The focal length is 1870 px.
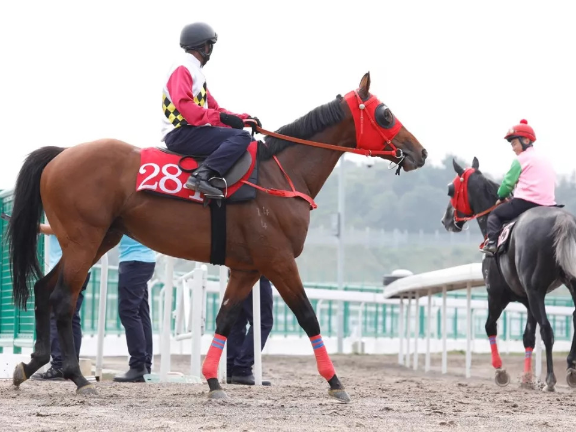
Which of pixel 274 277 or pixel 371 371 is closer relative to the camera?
pixel 274 277

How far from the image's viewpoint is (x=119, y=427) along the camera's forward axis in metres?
9.96

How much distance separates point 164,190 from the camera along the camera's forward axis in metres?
13.3

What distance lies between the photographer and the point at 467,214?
2287 cm

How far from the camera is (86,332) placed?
38.1 metres

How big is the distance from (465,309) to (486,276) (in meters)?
29.9

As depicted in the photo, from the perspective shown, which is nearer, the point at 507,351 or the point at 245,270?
the point at 245,270

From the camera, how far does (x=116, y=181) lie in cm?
1354

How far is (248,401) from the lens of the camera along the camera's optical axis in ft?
43.7

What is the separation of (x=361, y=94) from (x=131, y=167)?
199 cm

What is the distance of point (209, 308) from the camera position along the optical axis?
47460 mm

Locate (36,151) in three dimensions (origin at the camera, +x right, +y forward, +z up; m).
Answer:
(-1.92, 14.24, 0.49)

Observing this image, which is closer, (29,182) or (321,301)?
(29,182)

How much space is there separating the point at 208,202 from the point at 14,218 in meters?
1.84

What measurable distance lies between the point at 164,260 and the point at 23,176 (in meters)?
15.1

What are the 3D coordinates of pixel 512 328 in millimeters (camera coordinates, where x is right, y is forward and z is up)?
(6477, 54000, -3243)

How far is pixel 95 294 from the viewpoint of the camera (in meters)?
39.9

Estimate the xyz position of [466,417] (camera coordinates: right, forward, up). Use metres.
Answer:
(1.13, 11.83, -1.27)

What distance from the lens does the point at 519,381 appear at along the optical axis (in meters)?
22.6

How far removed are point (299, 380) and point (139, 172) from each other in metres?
9.22

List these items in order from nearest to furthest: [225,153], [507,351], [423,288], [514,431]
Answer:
1. [514,431]
2. [225,153]
3. [423,288]
4. [507,351]

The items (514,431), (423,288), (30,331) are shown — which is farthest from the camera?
(423,288)

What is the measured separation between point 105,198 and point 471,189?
9.74m
